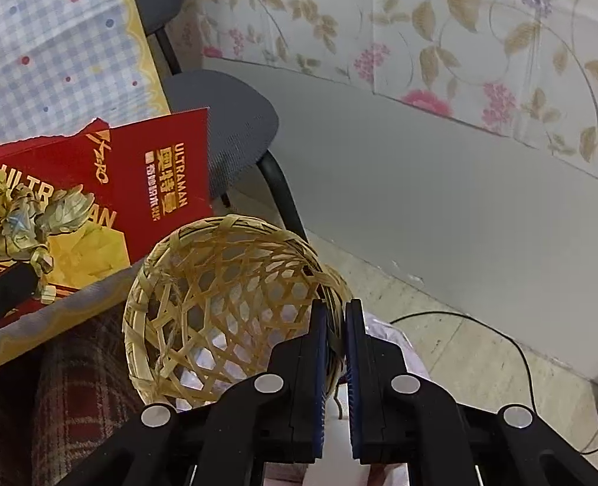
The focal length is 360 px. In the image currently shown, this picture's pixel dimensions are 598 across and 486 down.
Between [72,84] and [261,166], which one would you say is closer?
[261,166]

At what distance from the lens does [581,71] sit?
0.888ft

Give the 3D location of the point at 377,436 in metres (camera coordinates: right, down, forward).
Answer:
(0.016, 0.042, 0.069)

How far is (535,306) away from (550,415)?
0.23m

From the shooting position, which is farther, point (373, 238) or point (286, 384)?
point (373, 238)

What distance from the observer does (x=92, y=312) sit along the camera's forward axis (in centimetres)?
31.3

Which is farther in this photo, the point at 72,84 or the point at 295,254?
the point at 72,84

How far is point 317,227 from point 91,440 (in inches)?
27.01

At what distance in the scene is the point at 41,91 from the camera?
0.47m

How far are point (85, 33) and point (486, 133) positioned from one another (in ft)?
2.09

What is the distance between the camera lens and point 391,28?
1.340 feet

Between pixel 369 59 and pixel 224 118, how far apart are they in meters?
0.24

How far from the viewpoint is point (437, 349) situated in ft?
2.16

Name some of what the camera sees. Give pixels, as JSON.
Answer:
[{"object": "woven bamboo basket", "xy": [224, 309]}]

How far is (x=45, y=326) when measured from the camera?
0.940 feet

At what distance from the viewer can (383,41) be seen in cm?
43.1

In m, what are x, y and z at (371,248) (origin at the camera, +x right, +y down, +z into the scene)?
(0.154, 0.012, 0.765)

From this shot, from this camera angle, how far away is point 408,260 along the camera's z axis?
70.3cm
